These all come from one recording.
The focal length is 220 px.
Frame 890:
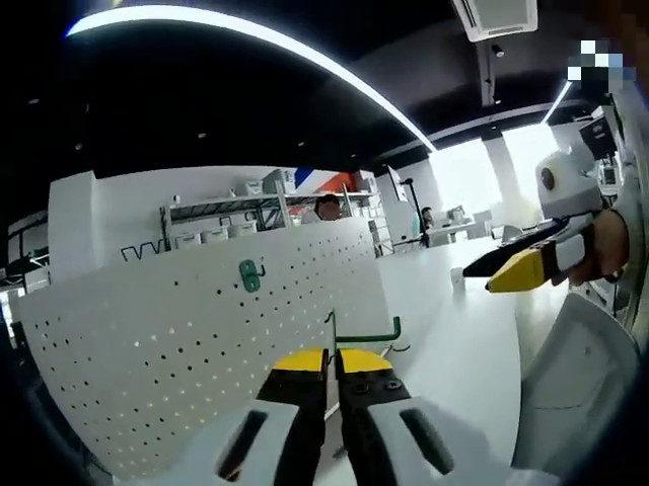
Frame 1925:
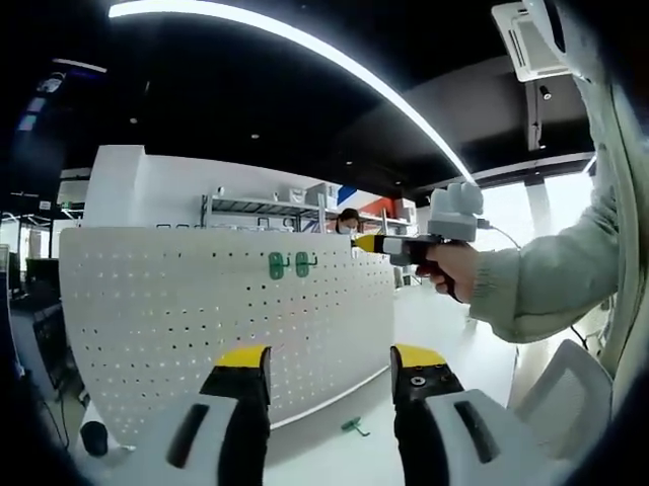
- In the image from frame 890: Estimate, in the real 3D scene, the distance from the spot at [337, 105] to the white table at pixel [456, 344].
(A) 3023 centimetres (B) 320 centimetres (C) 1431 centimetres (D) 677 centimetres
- B
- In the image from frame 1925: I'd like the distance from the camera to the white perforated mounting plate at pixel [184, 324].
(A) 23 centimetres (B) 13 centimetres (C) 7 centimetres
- A
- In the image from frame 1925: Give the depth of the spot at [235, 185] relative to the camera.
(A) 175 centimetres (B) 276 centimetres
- B
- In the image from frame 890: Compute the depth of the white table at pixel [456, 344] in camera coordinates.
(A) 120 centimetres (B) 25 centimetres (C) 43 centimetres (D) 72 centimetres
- C
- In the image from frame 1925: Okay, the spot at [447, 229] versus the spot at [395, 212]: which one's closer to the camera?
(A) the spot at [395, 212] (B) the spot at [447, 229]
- B
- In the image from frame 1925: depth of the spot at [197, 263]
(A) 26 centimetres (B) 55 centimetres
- A
